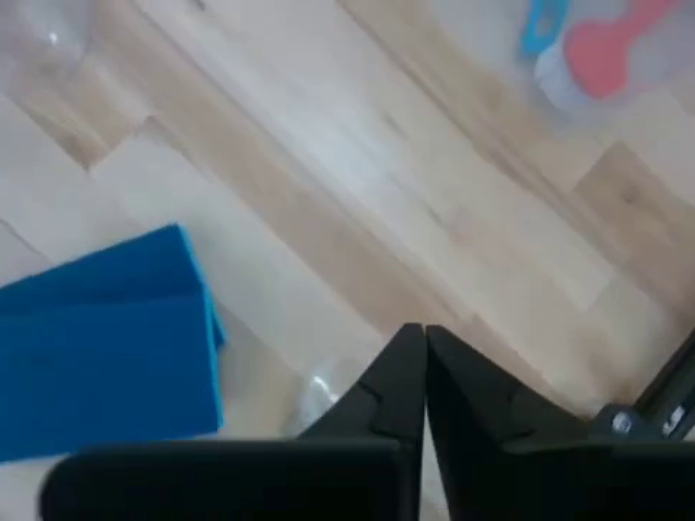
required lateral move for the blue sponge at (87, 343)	left
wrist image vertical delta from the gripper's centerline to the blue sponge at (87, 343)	down: 51 millimetres
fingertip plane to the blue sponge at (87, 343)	87 millimetres
